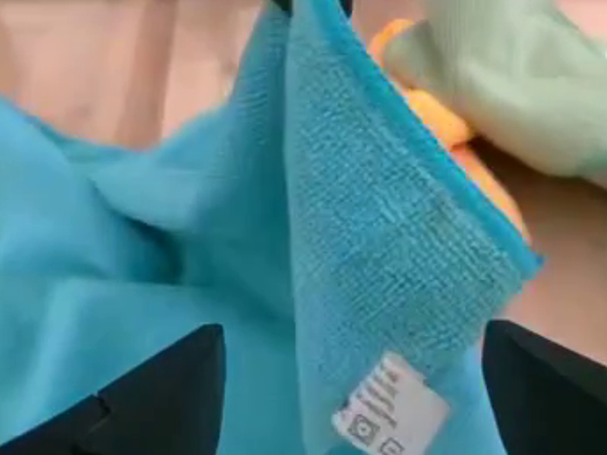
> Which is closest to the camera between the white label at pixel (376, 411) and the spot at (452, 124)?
The white label at pixel (376, 411) is nearer.
